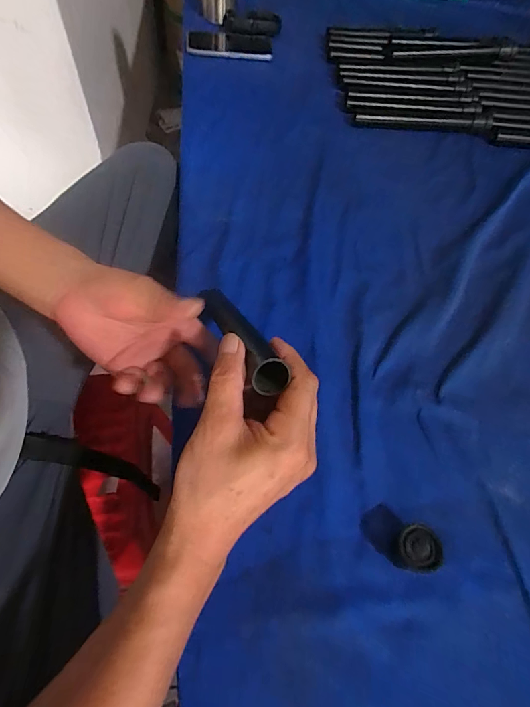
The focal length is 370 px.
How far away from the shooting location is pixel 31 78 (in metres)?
0.933

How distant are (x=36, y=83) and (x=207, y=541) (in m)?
1.210

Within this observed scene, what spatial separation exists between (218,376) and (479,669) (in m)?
0.304

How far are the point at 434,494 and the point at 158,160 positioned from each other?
1.784 feet

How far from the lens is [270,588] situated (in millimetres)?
298

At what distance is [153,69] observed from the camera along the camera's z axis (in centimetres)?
167.2

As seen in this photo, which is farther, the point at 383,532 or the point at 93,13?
the point at 93,13

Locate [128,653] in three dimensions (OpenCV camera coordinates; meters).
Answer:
(-0.073, 0.160, 0.200)

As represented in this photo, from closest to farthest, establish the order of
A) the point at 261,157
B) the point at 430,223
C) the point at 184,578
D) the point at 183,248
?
the point at 184,578 → the point at 183,248 → the point at 430,223 → the point at 261,157

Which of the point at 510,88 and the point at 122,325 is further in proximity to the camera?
the point at 510,88

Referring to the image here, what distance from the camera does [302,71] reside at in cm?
71.6

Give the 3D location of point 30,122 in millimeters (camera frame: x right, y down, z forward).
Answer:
(-625, -616, 998)

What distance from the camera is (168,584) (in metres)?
0.209

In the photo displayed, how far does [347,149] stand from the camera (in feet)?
1.986

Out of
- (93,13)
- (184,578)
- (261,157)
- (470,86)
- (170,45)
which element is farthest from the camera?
(170,45)

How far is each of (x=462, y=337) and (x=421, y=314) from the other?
2.08 inches

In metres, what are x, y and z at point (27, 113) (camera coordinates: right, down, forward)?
(-0.621, -0.628, 0.981)

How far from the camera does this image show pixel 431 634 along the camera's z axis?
29.4 cm

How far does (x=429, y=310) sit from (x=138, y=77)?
1854 millimetres

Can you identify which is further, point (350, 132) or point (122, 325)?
point (350, 132)

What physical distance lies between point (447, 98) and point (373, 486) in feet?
2.349

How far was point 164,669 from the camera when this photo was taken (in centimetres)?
20.4

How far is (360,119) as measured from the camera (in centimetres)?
63.8
